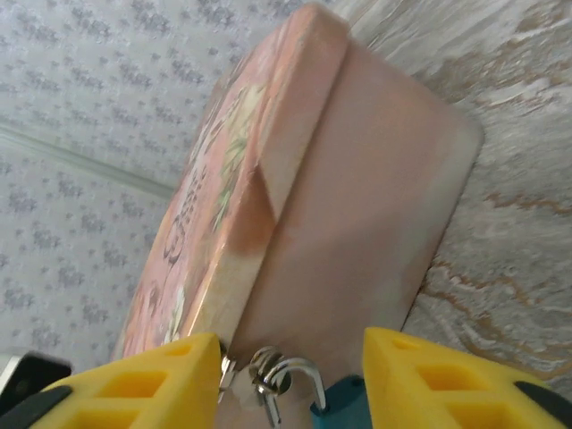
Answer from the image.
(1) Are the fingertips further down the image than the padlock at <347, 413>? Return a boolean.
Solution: False
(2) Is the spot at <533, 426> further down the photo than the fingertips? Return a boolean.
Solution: True
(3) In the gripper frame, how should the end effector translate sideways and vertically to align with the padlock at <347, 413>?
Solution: Right: 1.9 centimetres and down: 3.9 centimetres
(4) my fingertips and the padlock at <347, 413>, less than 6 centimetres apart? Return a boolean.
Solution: True
